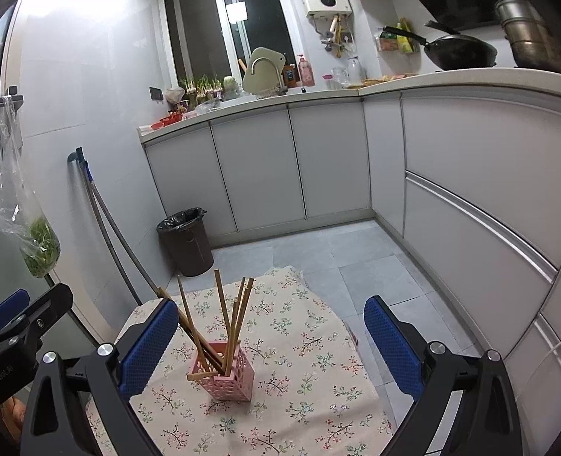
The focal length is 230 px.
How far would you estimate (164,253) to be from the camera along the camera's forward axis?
115.4 centimetres

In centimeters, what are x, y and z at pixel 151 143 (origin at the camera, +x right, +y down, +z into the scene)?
(-70.0, -47.0, 106.5)

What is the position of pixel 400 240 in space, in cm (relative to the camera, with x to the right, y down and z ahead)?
(58.6, 5.5, 102.5)

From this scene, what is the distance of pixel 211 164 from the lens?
1.15 meters

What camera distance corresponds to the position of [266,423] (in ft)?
0.90

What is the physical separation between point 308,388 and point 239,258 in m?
0.97

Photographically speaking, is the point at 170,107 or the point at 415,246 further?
the point at 170,107

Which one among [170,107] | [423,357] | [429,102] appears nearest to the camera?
[423,357]

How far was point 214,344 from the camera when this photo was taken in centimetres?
34.2

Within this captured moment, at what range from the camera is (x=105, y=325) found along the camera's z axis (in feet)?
1.59

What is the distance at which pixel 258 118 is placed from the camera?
1068mm

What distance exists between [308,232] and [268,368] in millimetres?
1032

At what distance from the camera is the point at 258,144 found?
1127mm

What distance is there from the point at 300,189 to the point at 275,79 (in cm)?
79.9

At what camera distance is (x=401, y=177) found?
0.89 m

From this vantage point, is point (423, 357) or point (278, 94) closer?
point (423, 357)

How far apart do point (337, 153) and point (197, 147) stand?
73.5 centimetres

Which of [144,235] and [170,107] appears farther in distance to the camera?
[170,107]

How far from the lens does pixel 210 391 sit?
0.31 m

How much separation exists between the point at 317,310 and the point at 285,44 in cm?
189.5

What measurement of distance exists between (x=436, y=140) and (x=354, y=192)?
0.71 m

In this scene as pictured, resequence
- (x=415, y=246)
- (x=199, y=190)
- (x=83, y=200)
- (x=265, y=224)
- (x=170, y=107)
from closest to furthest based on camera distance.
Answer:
1. (x=83, y=200)
2. (x=415, y=246)
3. (x=199, y=190)
4. (x=265, y=224)
5. (x=170, y=107)

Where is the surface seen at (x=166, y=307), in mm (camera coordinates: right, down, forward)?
(-54, 38, 96)
